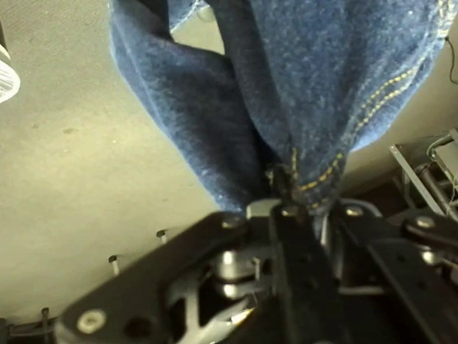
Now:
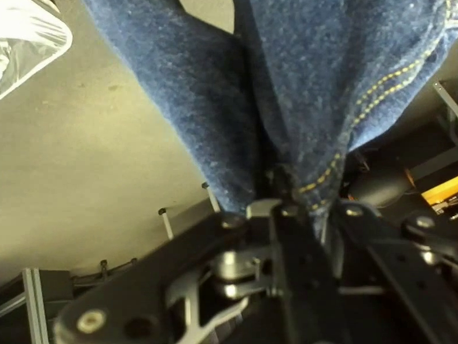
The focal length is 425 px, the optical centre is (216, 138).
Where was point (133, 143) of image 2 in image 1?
[86, 187]
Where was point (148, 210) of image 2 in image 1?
[98, 256]
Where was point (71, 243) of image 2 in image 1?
[10, 289]
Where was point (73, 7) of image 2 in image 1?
[31, 48]
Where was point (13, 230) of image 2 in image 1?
out of view
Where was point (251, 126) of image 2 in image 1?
moved
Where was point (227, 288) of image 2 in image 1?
moved
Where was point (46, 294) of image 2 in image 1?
out of view
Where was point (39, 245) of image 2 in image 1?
out of view
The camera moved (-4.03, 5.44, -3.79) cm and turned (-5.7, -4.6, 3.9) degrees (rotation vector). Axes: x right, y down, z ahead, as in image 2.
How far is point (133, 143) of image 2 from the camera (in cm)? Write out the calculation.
Match in image 1: (86, 187)
Lens distortion: small
Without the rotation = (86, 187) rotated by (5.7, 4.6, -3.9) degrees = (125, 151)
Shift in x = 125 - 133 = -8 px, too small to triangulate
Depth by eye ~ 287.1 cm
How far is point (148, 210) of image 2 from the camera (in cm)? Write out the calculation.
Match in image 1: (98, 256)
Lens distortion: small
Without the rotation = (98, 256) rotated by (5.7, 4.6, -3.9) degrees = (143, 216)
Shift in y = 216 - 210 = 6 px, too small to triangulate
Depth by eye ~ 393.9 cm
